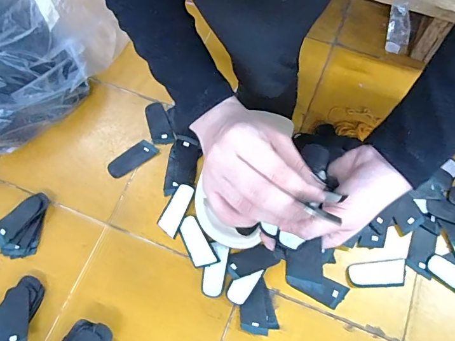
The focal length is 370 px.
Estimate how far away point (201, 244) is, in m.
0.487
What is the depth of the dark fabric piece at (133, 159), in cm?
53.8
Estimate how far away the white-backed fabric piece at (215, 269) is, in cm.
47.6
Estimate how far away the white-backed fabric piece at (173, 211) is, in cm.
50.8
